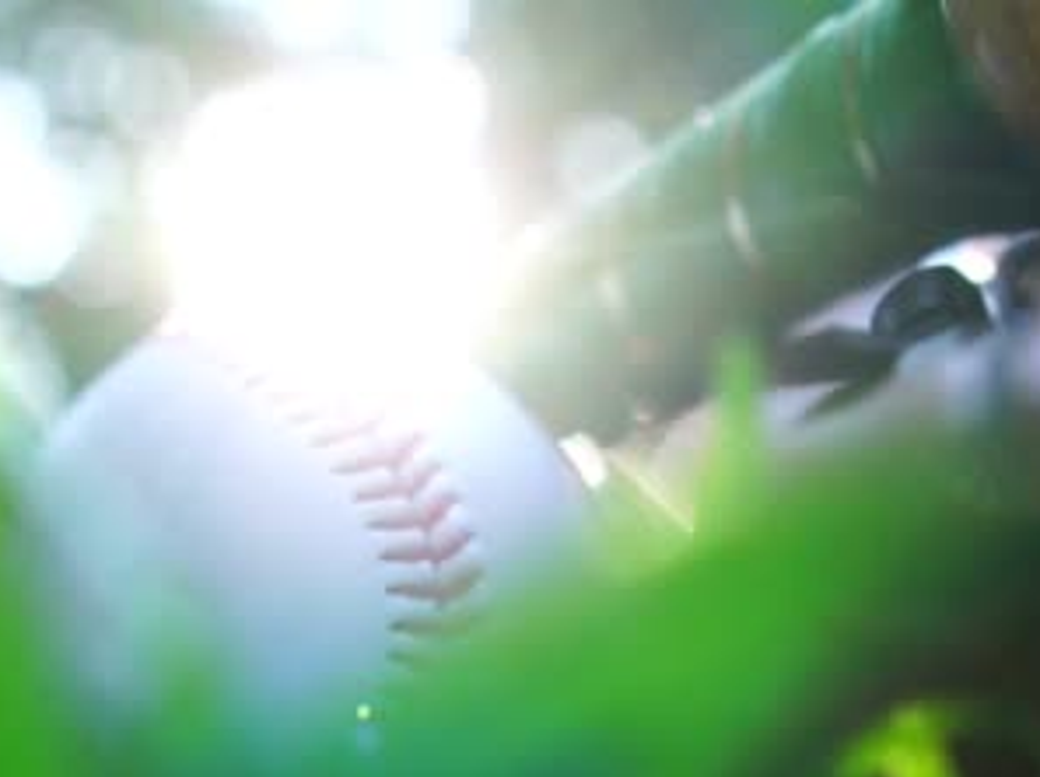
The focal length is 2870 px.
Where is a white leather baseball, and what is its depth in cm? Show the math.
Position in the image: (285, 526)
Edges: (54, 547), (579, 505)
Apparent size = √((579 − 54)² + (547 − 505)²) = 527 px
True size ≈ 7.0 cm
Distance = focal length × true size ÷ apparent size = 2870 × 7.0 ÷ 527 = 38.1 cm
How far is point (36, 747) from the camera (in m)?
0.20
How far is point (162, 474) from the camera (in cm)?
39.4
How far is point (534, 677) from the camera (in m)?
0.21
